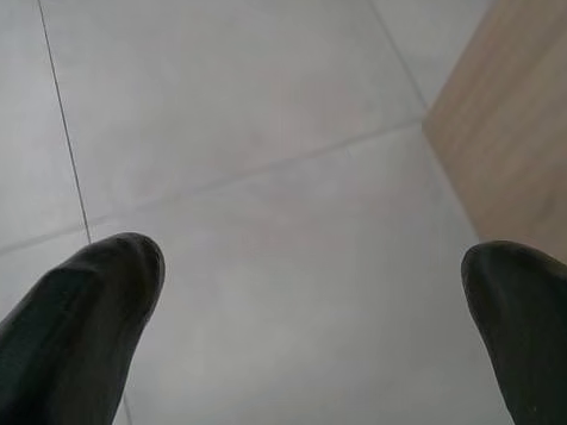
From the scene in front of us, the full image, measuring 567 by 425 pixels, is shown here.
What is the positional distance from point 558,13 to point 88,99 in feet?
2.178

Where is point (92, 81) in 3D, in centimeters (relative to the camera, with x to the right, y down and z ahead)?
(-31.9, -21.8, 79.2)

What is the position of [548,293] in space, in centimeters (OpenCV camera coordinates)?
(4.2, 1.3, 7.7)

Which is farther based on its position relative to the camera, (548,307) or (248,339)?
(248,339)

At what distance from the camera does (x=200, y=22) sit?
828 millimetres

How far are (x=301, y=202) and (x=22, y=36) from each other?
57.1cm

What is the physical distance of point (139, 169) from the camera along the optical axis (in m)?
0.736

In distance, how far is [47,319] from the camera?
64mm

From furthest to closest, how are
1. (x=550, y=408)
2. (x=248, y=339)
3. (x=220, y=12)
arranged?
(x=220, y=12)
(x=248, y=339)
(x=550, y=408)

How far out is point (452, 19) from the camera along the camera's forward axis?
0.828 metres

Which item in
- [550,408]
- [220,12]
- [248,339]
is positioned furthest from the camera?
[220,12]

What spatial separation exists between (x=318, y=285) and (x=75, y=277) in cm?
61.3

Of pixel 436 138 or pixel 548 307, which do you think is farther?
pixel 436 138

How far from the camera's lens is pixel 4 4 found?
2.739 ft

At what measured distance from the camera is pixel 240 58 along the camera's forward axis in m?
0.808

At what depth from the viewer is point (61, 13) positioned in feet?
2.721

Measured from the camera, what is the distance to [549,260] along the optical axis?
0.085m

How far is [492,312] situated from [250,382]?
22.72 inches

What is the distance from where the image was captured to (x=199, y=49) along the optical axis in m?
0.812

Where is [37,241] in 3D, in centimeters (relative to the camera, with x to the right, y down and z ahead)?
(-36.2, 4.2, 69.7)

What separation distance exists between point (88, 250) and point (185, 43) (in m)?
0.798

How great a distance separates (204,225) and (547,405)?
0.645m

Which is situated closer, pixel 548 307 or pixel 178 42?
pixel 548 307
